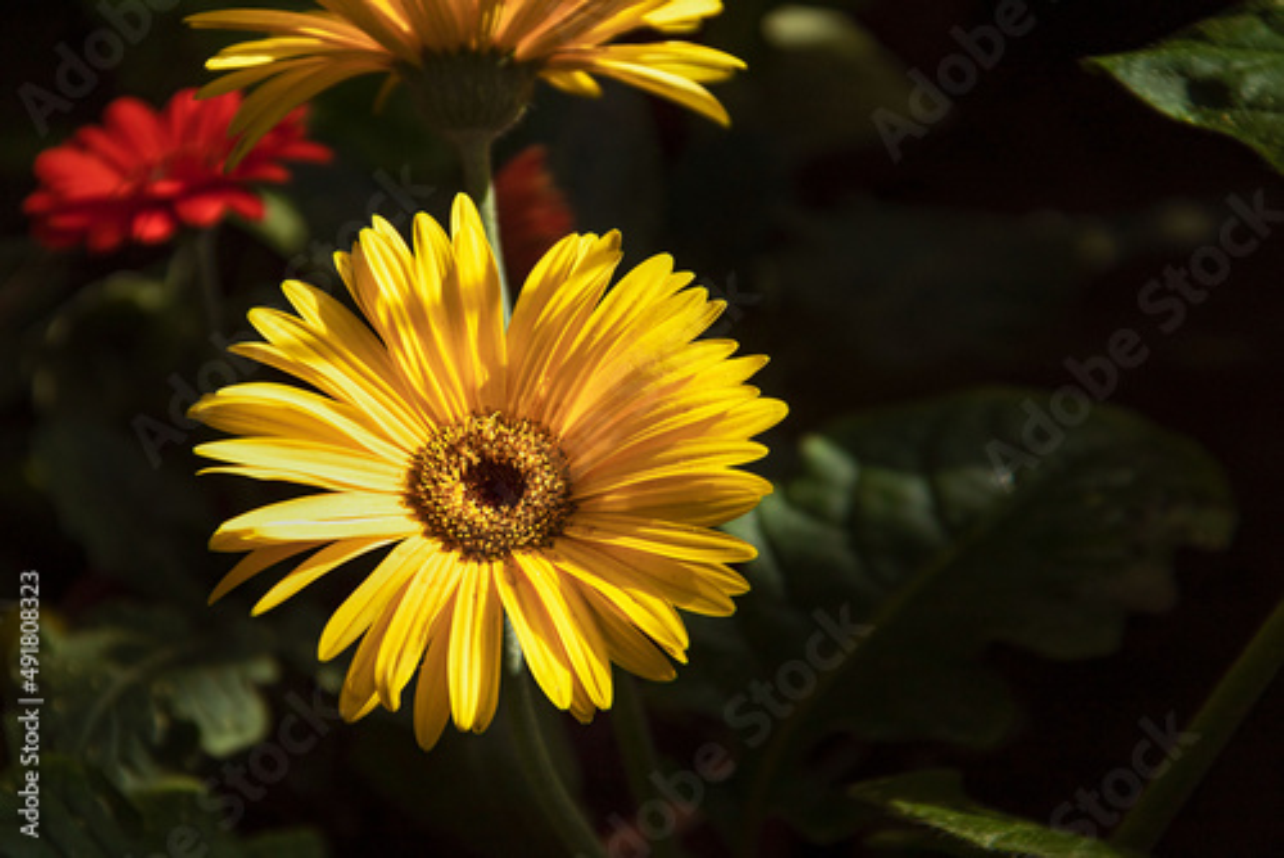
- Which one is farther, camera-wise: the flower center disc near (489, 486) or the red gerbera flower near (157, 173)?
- The red gerbera flower is further.
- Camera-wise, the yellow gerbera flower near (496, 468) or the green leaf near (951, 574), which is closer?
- Pretty sure it's the yellow gerbera flower.
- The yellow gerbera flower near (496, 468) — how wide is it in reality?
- Around 8.9cm across.
